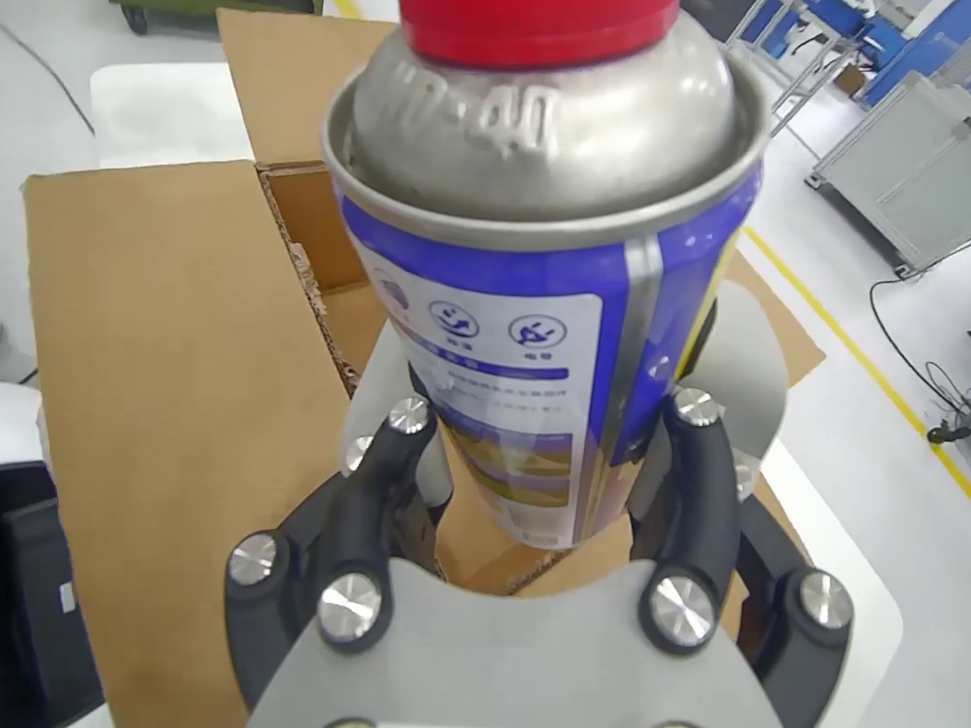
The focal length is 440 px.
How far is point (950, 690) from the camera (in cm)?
113.4
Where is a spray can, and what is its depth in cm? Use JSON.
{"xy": [544, 200], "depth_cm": 5.2}
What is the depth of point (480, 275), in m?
0.055
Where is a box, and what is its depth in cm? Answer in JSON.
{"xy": [196, 378], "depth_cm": 20.2}
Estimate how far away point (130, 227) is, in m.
0.228
